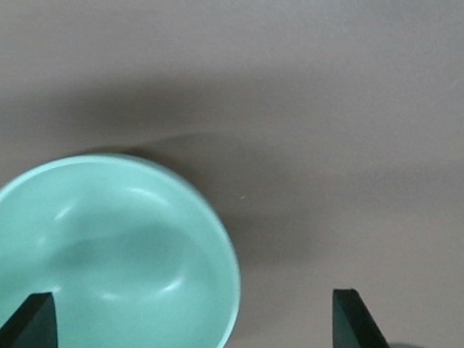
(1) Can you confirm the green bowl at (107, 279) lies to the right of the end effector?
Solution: no
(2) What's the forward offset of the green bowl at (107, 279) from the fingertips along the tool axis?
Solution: The green bowl at (107, 279): 107mm.
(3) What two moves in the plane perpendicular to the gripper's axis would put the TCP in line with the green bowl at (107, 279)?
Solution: The gripper should go 57mm left and 41mm down.
